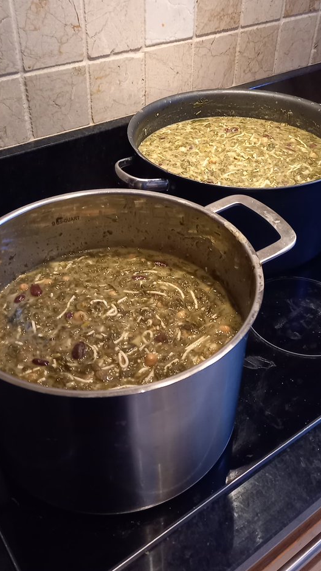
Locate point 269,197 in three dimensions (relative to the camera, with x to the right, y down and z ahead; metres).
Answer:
(0.17, -0.14, 0.86)

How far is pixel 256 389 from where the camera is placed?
785 mm

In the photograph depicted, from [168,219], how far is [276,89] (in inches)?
29.8

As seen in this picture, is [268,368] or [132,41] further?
[132,41]

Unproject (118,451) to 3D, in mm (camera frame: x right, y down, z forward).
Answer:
(-42, 163, 546)

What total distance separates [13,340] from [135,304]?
0.58ft

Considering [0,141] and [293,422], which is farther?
[0,141]

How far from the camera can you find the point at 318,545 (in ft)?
2.66

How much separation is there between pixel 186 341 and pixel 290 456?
193mm

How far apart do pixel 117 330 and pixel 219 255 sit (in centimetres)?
18

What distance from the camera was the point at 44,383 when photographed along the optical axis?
65 centimetres

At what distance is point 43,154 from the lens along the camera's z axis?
103 centimetres

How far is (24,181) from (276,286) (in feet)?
1.67

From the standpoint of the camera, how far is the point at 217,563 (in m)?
0.60

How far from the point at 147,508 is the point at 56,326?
10.2 inches

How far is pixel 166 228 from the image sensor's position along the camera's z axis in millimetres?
818

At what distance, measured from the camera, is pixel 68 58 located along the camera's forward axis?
3.24ft

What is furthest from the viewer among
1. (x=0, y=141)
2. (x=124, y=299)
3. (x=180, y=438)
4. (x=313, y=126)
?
(x=313, y=126)

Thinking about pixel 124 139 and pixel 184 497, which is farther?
pixel 124 139

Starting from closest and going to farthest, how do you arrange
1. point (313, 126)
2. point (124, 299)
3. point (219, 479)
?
point (219, 479), point (124, 299), point (313, 126)

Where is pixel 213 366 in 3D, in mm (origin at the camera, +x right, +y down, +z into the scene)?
(51, 77, 530)

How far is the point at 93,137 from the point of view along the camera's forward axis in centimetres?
108

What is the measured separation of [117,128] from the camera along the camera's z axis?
3.63 feet
